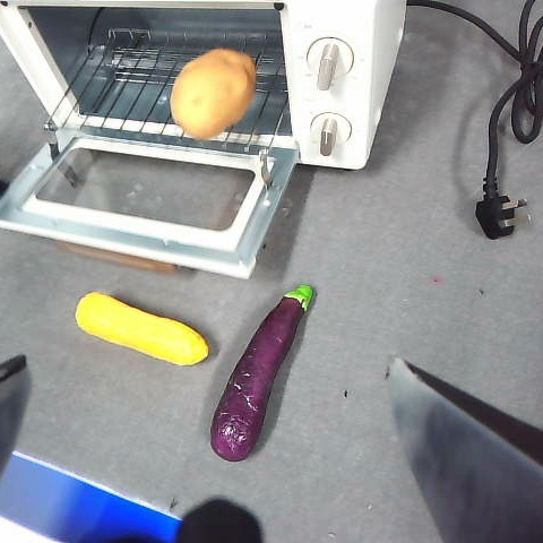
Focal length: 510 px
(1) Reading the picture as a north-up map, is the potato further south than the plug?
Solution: No.
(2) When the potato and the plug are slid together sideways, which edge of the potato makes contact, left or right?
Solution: Right.
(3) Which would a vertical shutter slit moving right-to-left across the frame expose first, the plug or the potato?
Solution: The plug.
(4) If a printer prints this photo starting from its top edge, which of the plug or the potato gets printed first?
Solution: The potato.
